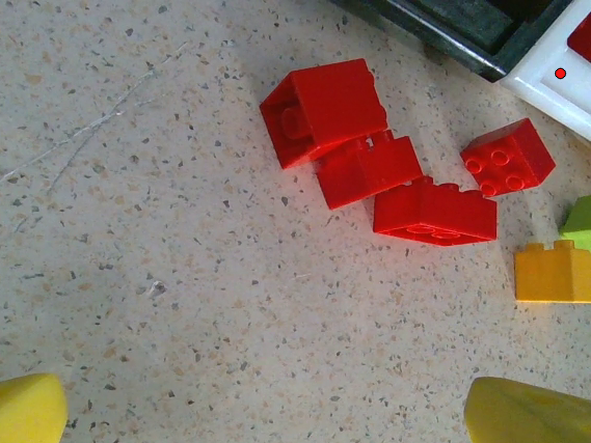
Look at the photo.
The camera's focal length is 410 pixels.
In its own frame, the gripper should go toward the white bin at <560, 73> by 15.3 cm right and 6.0 cm up.
